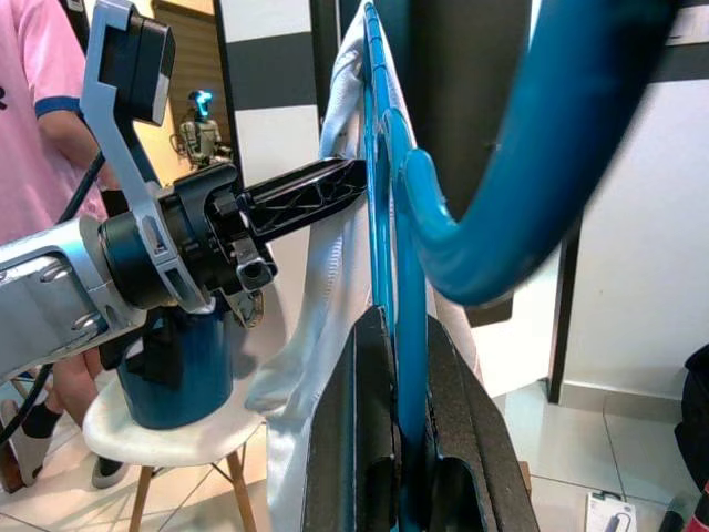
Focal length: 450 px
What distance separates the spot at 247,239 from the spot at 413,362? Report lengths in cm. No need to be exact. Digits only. 15
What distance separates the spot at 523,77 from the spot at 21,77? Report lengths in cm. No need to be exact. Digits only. 115
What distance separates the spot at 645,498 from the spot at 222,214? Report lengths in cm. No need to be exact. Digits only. 127
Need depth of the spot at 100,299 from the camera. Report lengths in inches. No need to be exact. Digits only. 8
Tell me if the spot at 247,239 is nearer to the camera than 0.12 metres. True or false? false
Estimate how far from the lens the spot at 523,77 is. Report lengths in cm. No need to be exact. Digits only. 6
